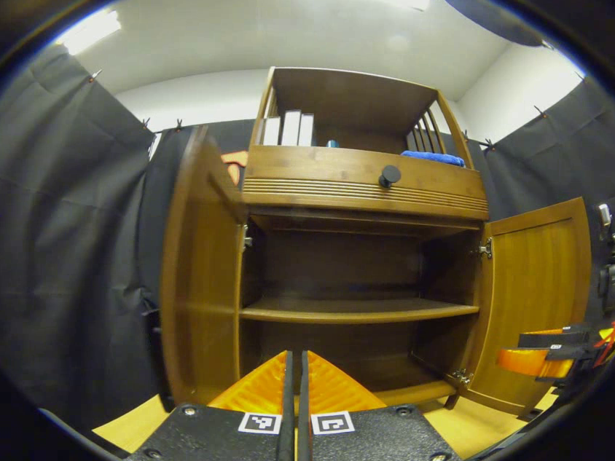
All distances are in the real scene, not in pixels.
- Find the distance between the spot at pixel 241,71 and the spot at pixel 406,210.
- 195.9 centimetres.
- Say which is nearer to the lens: the spot at pixel 306,159 or the spot at pixel 329,277.
- The spot at pixel 306,159.
- Next, the distance between the spot at pixel 306,159 and the spot at pixel 426,103.
- 58.2 centimetres.
- The spot at pixel 406,210 or the spot at pixel 241,71: which one is farther away from the camera?
- The spot at pixel 241,71.
- The spot at pixel 441,231 and the spot at pixel 426,103: which one is nearer to the camera?
- The spot at pixel 441,231.
- please estimate depth for the spot at pixel 257,263
- 56.7 centimetres.
